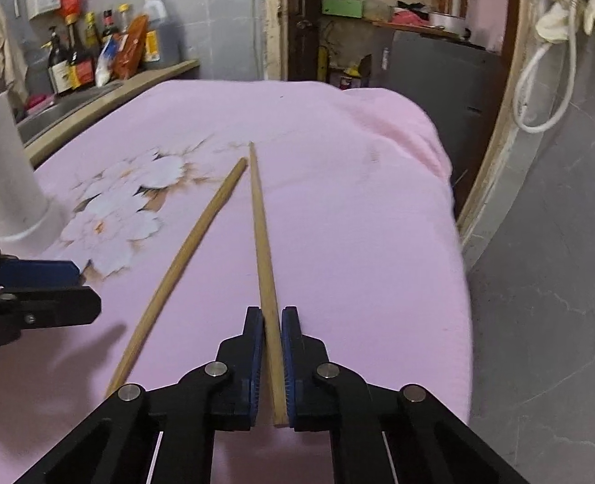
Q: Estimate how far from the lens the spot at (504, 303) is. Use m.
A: 0.706 m
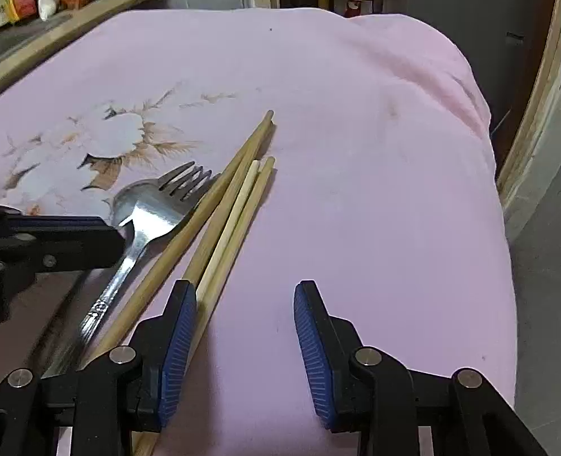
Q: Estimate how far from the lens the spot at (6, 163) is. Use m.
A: 0.205 m
